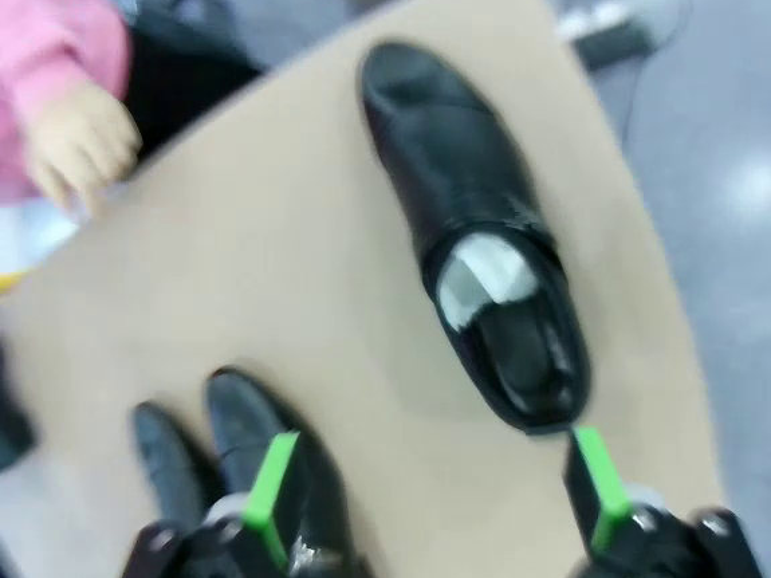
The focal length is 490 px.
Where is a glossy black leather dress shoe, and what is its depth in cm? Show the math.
Location: (448, 153)
Endpoints: (417, 256), (539, 212)
Span in the image = √((539 - 417)² + (256 - 212)²) = 130 px
Real span ≈ 7.0 cm
Distance from the camera = focal length · real span / span in the image = 490 · 7.0 / 130 = 26.4 cm
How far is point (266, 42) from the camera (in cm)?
125.4
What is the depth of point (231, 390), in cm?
36.0
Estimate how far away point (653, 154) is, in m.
1.091
